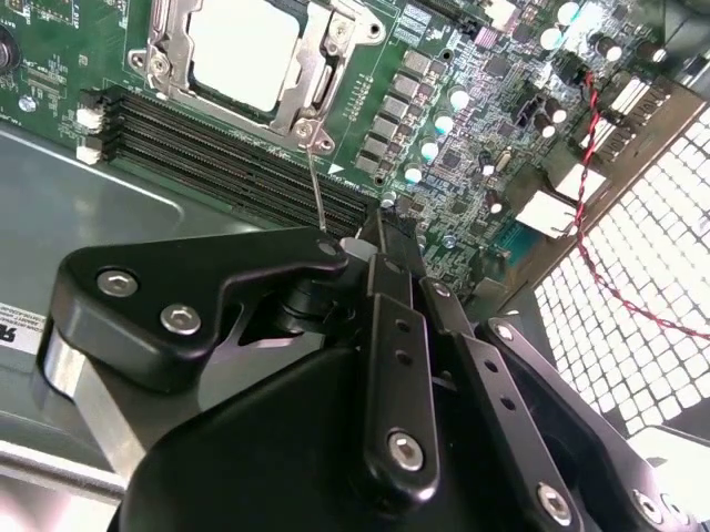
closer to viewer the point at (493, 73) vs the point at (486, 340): point at (486, 340)
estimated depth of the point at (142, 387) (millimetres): 70
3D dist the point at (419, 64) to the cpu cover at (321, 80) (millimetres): 43
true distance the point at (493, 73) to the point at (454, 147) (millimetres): 36
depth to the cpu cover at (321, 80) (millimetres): 190
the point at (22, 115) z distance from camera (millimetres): 225
